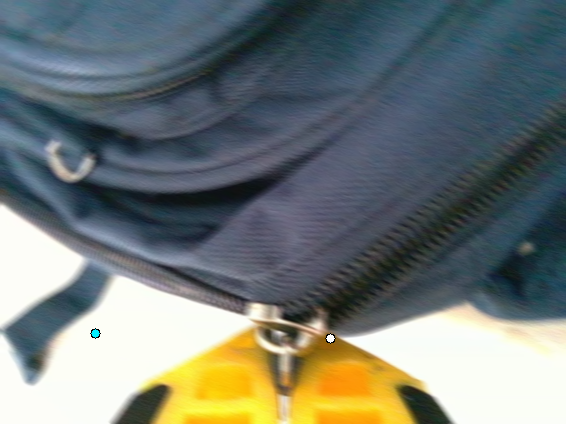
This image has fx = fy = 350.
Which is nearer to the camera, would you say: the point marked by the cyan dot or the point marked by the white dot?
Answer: The point marked by the white dot.
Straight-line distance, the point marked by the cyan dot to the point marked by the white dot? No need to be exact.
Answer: 180 millimetres.
